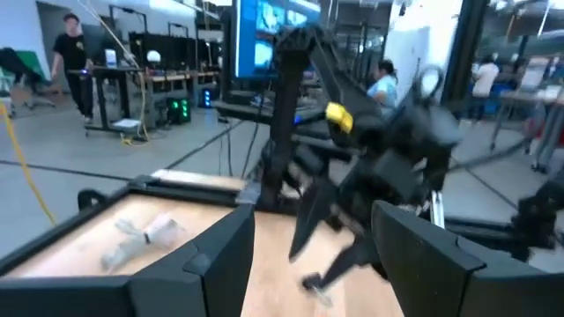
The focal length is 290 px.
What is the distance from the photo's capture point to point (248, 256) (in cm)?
9.4

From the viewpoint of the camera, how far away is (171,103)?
4.948m

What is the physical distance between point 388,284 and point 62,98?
709.0 cm

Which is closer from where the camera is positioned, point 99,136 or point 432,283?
point 432,283

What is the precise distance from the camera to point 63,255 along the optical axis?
1.626 feet

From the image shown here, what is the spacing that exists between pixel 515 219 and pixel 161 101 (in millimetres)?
5045

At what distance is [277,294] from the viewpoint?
0.450 metres

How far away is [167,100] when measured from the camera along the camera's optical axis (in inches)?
193.09

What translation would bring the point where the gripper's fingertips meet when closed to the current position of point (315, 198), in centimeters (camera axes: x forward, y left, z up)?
(18.9, -2.2, -2.0)

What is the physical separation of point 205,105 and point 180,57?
3.470ft

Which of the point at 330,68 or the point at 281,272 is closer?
the point at 330,68

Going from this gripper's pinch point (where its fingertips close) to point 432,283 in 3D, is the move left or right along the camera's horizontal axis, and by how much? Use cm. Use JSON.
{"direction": "right", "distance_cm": 2.6}

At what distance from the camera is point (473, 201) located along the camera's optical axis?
2.847 meters

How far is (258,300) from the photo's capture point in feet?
1.428

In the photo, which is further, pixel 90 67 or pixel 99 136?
pixel 99 136

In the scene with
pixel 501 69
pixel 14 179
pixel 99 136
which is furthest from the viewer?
pixel 501 69

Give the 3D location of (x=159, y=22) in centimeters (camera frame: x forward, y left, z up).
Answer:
(521.6, 229.1, 256.6)

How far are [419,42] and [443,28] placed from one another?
0.430 meters

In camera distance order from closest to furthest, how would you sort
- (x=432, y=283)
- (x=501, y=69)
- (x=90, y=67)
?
(x=432, y=283)
(x=90, y=67)
(x=501, y=69)

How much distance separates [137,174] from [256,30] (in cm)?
232.2

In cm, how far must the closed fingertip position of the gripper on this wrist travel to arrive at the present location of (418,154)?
24.3

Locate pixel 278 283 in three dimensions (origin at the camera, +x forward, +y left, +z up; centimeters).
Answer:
(47.3, 1.0, -20.2)

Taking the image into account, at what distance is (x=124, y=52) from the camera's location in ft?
12.937

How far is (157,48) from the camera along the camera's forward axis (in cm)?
475.3

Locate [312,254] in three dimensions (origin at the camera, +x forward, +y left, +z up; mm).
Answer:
(553, -55, -179)

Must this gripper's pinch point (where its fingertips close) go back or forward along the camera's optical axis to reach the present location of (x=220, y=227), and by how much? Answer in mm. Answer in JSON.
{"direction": "back", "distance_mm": 26}

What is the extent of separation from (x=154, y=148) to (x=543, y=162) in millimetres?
5104
